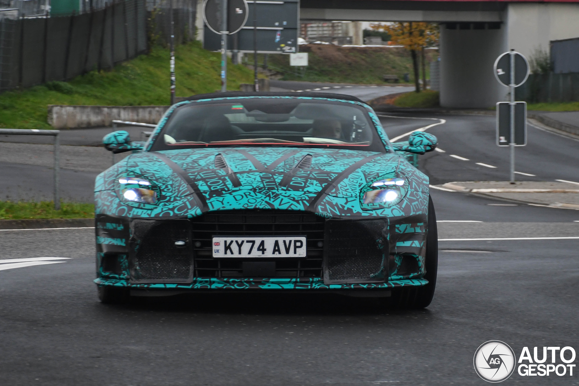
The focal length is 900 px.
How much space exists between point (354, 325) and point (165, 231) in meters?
1.17

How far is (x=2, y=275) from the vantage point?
689cm

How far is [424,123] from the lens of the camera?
127ft

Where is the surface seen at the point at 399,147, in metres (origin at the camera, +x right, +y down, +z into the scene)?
(0.79, -0.33, 6.52)

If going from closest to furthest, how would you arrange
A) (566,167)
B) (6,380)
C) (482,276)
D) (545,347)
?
(6,380) → (545,347) → (482,276) → (566,167)

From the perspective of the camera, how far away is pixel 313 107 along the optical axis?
21.6 feet

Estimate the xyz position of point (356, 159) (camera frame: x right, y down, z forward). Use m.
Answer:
(0.42, -0.21, 5.66)

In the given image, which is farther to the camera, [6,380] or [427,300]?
[427,300]

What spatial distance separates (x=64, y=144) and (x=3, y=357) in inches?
763

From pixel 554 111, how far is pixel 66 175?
2898 centimetres

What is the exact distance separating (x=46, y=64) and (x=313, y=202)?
25.8 m

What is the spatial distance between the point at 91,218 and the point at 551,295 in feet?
23.0

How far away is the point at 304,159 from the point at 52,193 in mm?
8618

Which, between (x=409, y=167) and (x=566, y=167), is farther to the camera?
(x=566, y=167)

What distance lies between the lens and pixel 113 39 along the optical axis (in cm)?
3497

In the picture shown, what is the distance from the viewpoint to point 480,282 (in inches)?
271

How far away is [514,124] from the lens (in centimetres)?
1758

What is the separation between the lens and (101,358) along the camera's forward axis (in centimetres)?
414

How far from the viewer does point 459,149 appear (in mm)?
27234

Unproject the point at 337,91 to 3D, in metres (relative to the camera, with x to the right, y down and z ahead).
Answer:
(3.80, -8.05, 71.31)

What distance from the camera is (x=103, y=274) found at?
17.1ft

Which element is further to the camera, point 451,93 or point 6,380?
point 451,93

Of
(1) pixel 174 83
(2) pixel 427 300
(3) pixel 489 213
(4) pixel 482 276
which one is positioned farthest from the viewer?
(1) pixel 174 83
